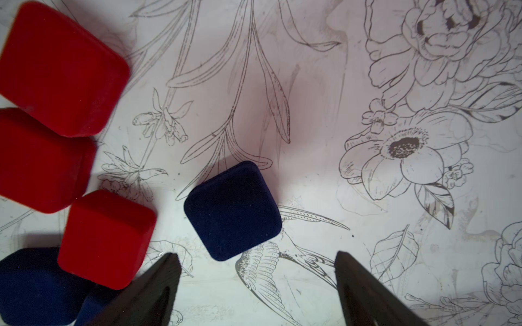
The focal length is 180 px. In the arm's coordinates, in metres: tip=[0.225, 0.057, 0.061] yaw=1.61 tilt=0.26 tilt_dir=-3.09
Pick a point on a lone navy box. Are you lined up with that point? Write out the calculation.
Lone navy box: pixel (233, 210)
Where the gripper would land: (258, 227)
Offset right in the picture ≈ -0.018 m
Offset up in the picture ≈ 0.013 m
Picture right, in the arm's axes = (cos(yaw), sin(yaw)) = (cos(1.61), sin(1.61)) = (-0.039, 0.999)
Picture up, in the arm's axes = (-sin(yaw), cos(yaw)) = (-0.999, -0.039)
Move = offset right × picture right + offset up × picture up = -0.018 × (-0.039, 0.999) + 0.013 × (-0.999, -0.039) = (-0.012, -0.018) m
New position = tip + move = (0.225, 0.057) + (-0.012, -0.018) = (0.213, 0.039) m
Distance to move = √((-0.012)² + (-0.018)²) = 0.022 m
Lined up (within 0.02 m)? 0.022 ≥ 0.02, so no
